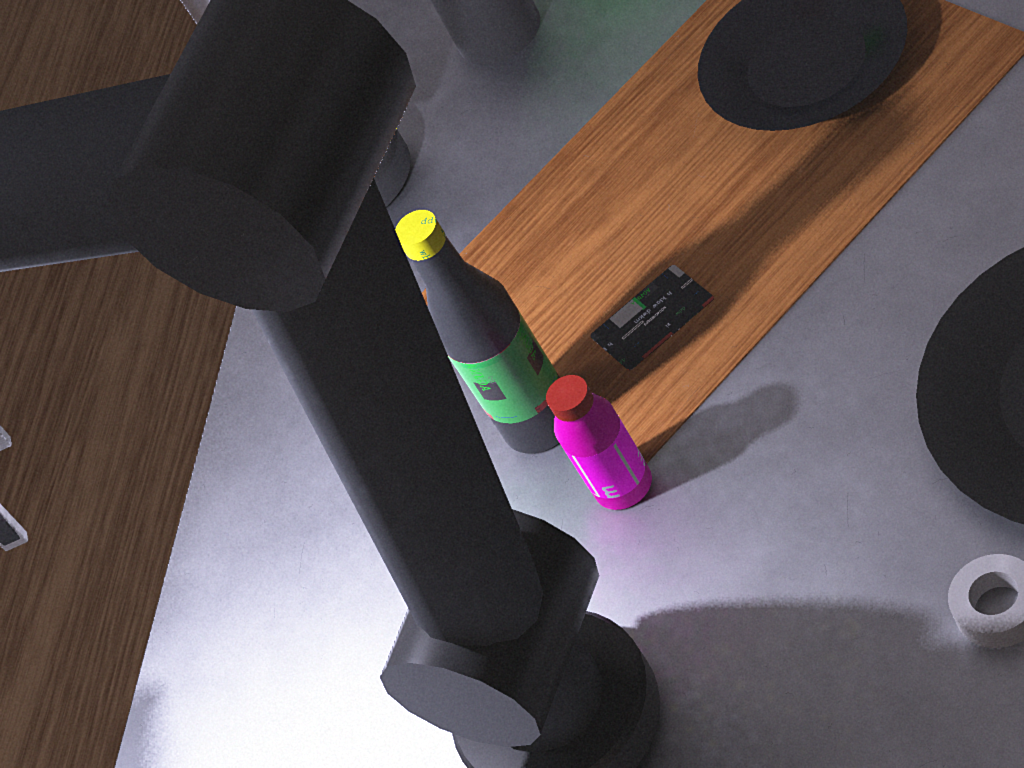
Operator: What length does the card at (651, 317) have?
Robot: It measures roughly 0.08 m.
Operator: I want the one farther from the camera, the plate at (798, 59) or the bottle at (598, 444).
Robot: The plate is farther.
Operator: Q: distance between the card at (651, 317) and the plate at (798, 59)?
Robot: Estimated: 0.26 m.
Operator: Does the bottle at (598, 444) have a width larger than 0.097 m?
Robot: No.
